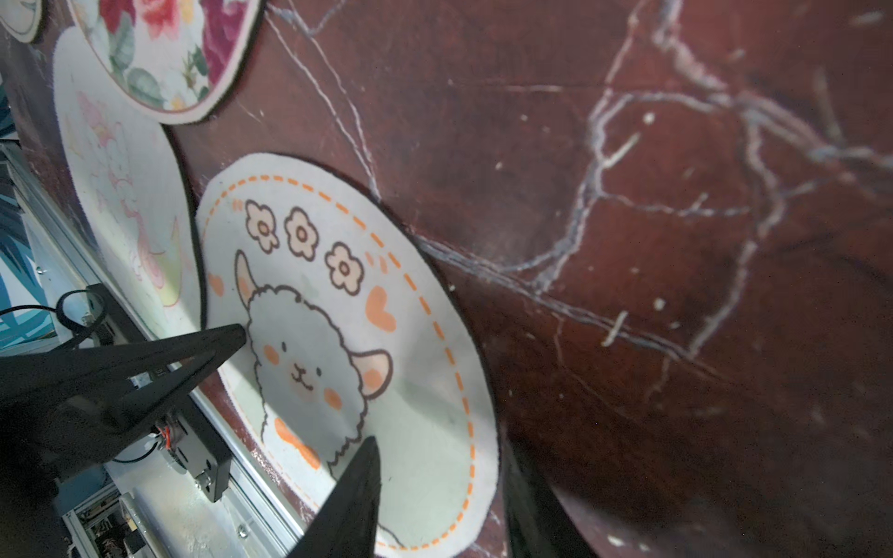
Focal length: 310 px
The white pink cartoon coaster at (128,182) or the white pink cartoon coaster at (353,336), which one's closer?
The white pink cartoon coaster at (353,336) is nearer.
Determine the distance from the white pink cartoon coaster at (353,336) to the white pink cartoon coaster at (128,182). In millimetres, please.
179 mm or so.
